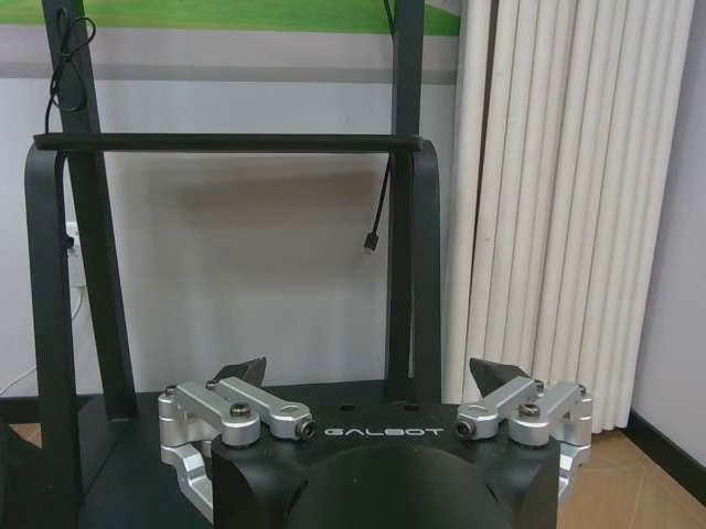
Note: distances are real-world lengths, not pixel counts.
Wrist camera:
The distance from the point at x=634, y=398 to the point at x=224, y=108 is 99.4 cm.
The camera depth at the black TV stand at x=225, y=143 is 53.4 cm.
The vector from the point at x=649, y=475 to the black TV stand at x=225, y=143 has a length of 92.1 cm.
The depth of the point at x=649, y=475 is 78.7 cm.
